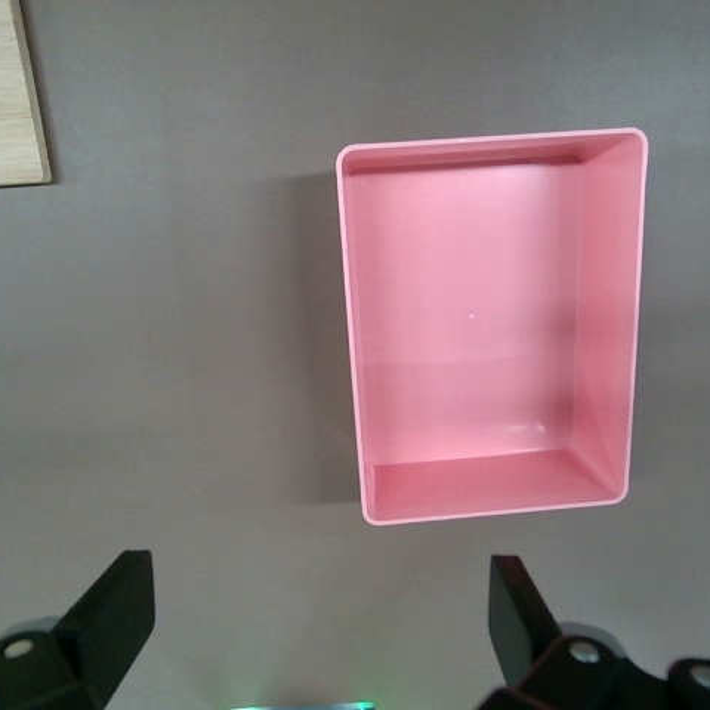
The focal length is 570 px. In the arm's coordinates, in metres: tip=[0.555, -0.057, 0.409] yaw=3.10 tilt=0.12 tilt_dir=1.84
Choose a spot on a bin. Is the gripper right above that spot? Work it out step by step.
Bin: at (611, 317)
Spot straight below the gripper: (333, 322)
Error right in the picture ≈ 0.247 m
Error up in the picture ≈ 0.011 m
Picture right, in the arm's axes = (cos(yaw), sin(yaw)) = (cos(3.10), sin(3.10)) = (-0.999, 0.042)
Picture up, in the arm's axes = (-sin(yaw), cos(yaw)) = (-0.042, -0.999)
Move = error right * picture right + error up * picture up = 0.247 * (-0.999, 0.042) + 0.011 * (-0.042, -0.999) = (-0.247, -0.001) m
Target = tip + move = (0.555, -0.057) + (-0.247, -0.001) = (0.308, -0.058) m
Length of the move = sqrt((-0.247)^2 + (-0.001)^2) = 0.247 m
Lined up (within 0.02 m)? 0.247 >= 0.02, so no
